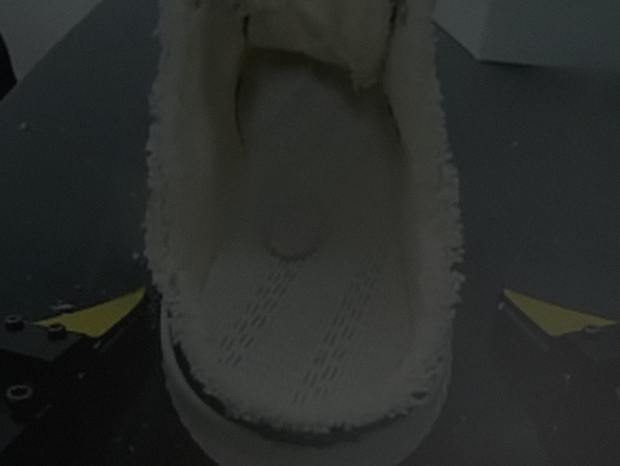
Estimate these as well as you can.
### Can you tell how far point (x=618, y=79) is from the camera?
I'd say 349 millimetres.

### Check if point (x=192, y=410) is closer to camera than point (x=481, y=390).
yes

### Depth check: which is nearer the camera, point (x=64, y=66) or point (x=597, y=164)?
Point (x=597, y=164), it seems.

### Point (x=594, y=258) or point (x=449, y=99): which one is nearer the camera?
Point (x=594, y=258), it seems.

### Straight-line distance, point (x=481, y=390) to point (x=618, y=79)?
I get 377 millimetres.

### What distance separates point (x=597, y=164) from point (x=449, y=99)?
roughly 106 millimetres

